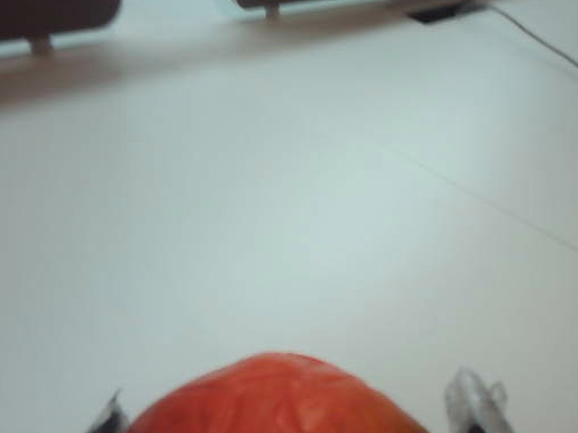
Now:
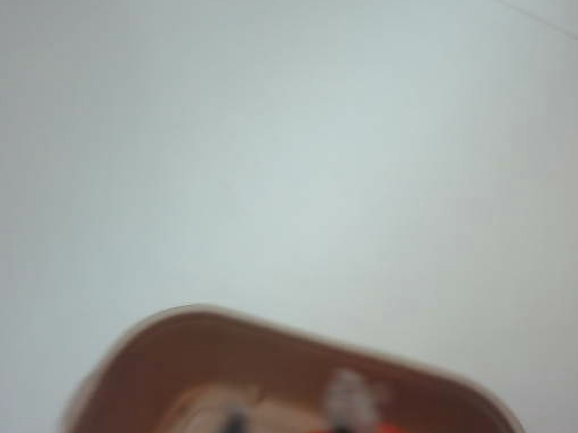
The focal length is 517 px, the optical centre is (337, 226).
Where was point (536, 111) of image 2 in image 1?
[478, 281]
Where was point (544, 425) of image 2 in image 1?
out of view
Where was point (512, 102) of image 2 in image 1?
[458, 272]
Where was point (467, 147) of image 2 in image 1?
[420, 310]
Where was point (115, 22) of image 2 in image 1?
[118, 179]
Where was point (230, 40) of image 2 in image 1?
[217, 202]
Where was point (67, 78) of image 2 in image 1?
[68, 225]
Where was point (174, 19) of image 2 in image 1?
[170, 181]
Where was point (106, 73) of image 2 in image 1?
[104, 223]
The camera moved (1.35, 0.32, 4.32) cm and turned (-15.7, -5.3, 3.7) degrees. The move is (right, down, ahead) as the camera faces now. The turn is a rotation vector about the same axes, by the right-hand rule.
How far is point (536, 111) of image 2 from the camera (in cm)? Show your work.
Match in image 1: (478, 281)
Lens distortion: small
Without the rotation = (478, 281) rotated by (15.7, 5.3, -3.7) degrees = (532, 126)
Parallax in y = 126 - 111 = 15 px
Pixels from centre = 126 - 226 = -100 px
Depth = (focal length × move down - pixels from centre × move ahead) / parallax = (517 × 0.32 - (-100) × 4.32) / 15 = (165.44 - (-432)) / 15 = 597.44 / 15 = 39.8 cm
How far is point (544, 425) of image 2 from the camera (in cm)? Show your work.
Match in image 1: out of view, so can't triangulate
Estimated depth ≈ 26.2 cm
